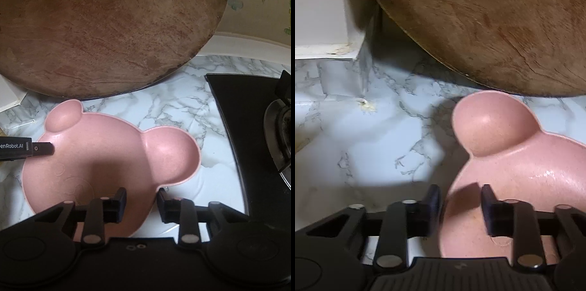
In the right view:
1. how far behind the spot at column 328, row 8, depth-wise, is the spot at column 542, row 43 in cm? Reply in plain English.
The front-to-back separation from the spot at column 328, row 8 back to the spot at column 542, row 43 is 3.7 centimetres.
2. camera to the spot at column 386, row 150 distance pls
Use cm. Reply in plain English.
Looking through the camera, the spot at column 386, row 150 is about 19.6 centimetres away.
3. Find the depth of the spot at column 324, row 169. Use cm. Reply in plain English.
The estimated depth of the spot at column 324, row 169 from the camera is 18.0 centimetres.
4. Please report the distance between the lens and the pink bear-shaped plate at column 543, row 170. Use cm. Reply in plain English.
The camera is separated from the pink bear-shaped plate at column 543, row 170 by 18.9 centimetres.
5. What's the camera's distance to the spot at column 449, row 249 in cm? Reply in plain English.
In this image, the depth of the spot at column 449, row 249 is roughly 14.2 centimetres.
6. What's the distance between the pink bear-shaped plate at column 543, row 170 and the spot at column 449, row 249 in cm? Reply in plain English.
The Euclidean distance from the pink bear-shaped plate at column 543, row 170 to the spot at column 449, row 249 measures 10.4 centimetres.
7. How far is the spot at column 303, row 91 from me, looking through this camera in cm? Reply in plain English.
Seen from the camera, the spot at column 303, row 91 lies at a depth of 19.6 centimetres.
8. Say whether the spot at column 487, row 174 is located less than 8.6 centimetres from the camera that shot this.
no
